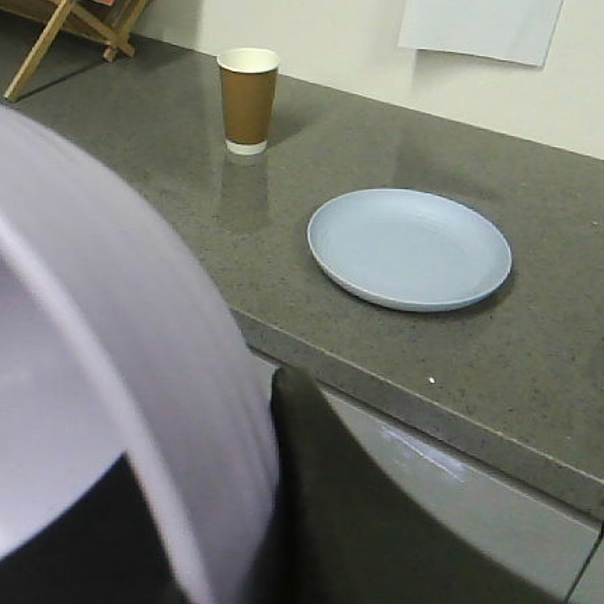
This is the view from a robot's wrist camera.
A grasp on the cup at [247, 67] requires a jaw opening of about 66 mm.
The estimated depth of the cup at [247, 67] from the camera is 984 mm.
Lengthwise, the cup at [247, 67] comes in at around 148 mm.
